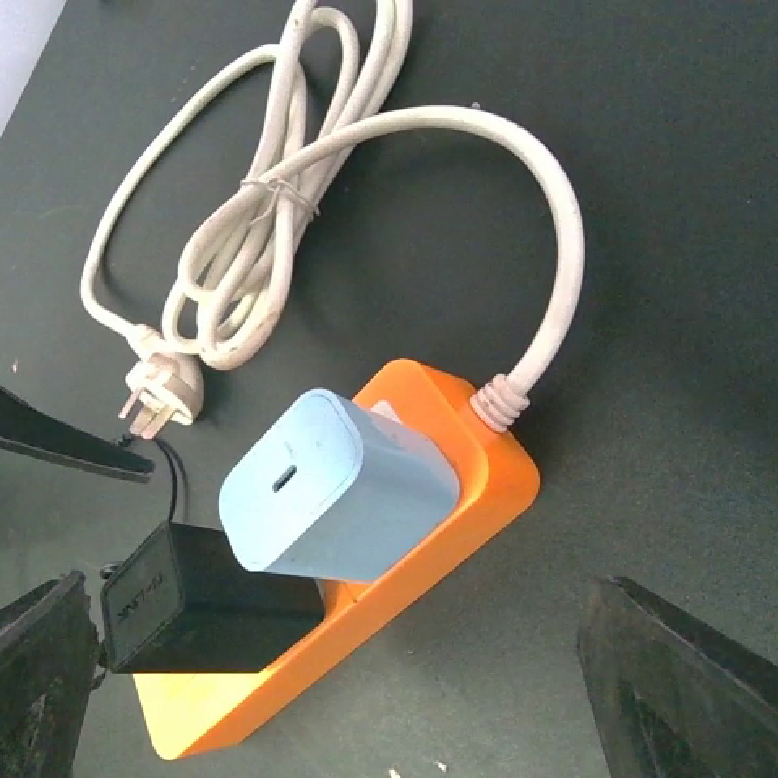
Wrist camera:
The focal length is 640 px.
### Which of the black adapter or the light blue plug does not have the other one to its left, from the camera's view?
the black adapter

### From the camera, which is not to the left of the other, the orange power strip or the light blue plug?
the light blue plug

### If someone denied that the light blue plug is nearer the camera than the orange power strip, would they be wrong or right?
wrong

### If the orange power strip slid sideways at a constant speed, which way, left or right, would get it out of the photo sooner?
left

